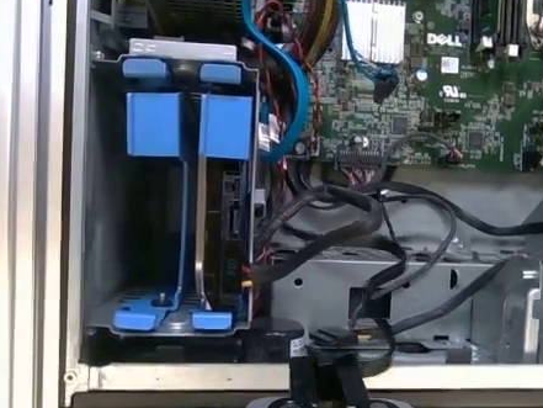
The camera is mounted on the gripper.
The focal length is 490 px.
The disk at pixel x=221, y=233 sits 21 cm from the camera.
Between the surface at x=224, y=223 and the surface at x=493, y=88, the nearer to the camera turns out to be the surface at x=224, y=223.
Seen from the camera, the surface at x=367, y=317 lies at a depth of 27 cm.
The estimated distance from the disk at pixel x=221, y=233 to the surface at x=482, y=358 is 15 cm.
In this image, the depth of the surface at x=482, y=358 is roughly 25 cm.
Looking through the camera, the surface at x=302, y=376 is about 15 cm away.
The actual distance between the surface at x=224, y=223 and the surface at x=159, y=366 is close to 6 cm.
